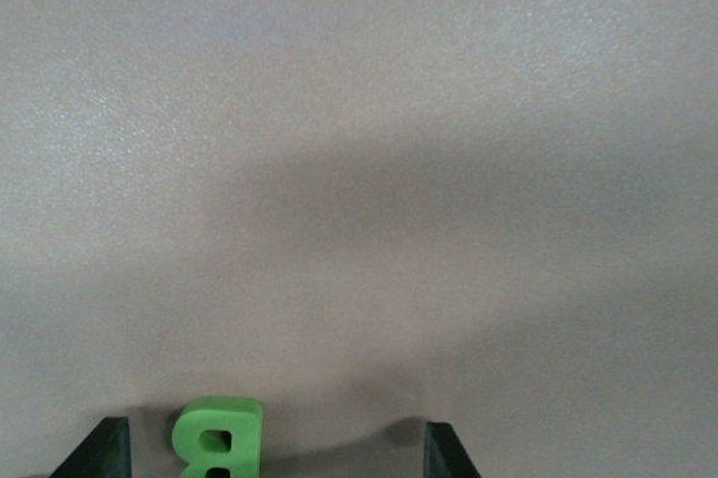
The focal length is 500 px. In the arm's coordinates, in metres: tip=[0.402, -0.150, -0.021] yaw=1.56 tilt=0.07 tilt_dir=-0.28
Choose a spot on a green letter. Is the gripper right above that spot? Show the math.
Green letter: at (217, 432)
Where the gripper would land: (277, 445)
Offset right in the image ≈ -0.016 m
Offset up in the image ≈ 0.013 m
Image right, in the arm's axes = (cos(yaw), sin(yaw)) = (cos(1.56), sin(1.56)) = (0.011, 1.000)
Image up, in the arm's axes = (-sin(yaw), cos(yaw)) = (-1.000, 0.011)
Move = offset right × image right + offset up × image up = -0.016 × (0.011, 1.000) + 0.013 × (-1.000, 0.011) = (-0.013, -0.016) m
New position = tip + move = (0.402, -0.150) + (-0.013, -0.016) = (0.389, -0.166) m
Distance to move = √((-0.013)² + (-0.016)²) = 0.021 m
Lined up (within 0.02 m)? 0.021 ≥ 0.02, so no
